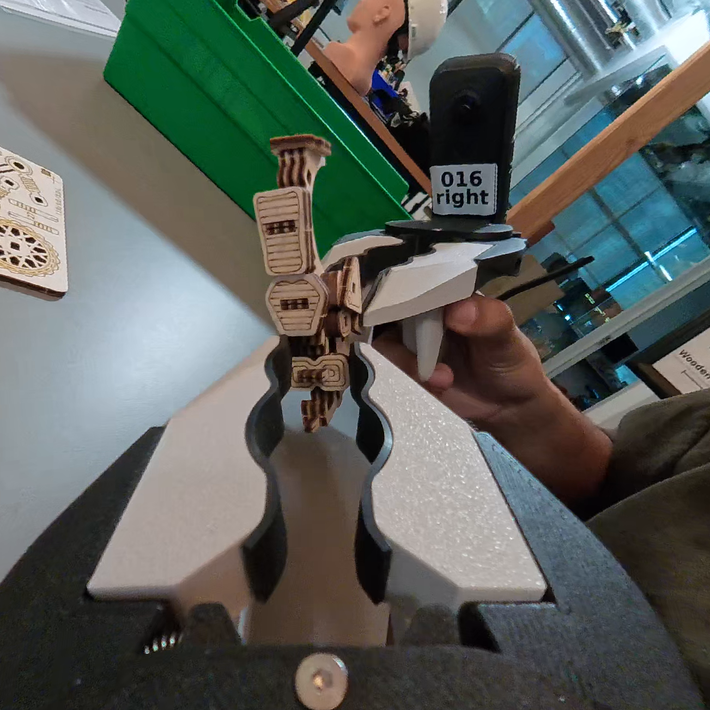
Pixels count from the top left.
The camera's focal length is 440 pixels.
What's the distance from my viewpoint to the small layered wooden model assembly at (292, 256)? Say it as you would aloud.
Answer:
One hundred twenty-seven millimetres.
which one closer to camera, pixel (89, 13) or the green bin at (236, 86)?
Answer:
The green bin at (236, 86).
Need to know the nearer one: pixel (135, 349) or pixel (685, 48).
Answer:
Pixel (135, 349).
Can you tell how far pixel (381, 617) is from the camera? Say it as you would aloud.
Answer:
Two hundred eight millimetres.
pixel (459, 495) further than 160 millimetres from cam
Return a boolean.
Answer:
False
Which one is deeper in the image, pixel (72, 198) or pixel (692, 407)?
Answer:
Pixel (692, 407).
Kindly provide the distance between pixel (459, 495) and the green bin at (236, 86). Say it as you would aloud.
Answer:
Three hundred seventy millimetres.
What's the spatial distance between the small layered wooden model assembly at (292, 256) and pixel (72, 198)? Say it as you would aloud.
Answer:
One hundred eighty millimetres.
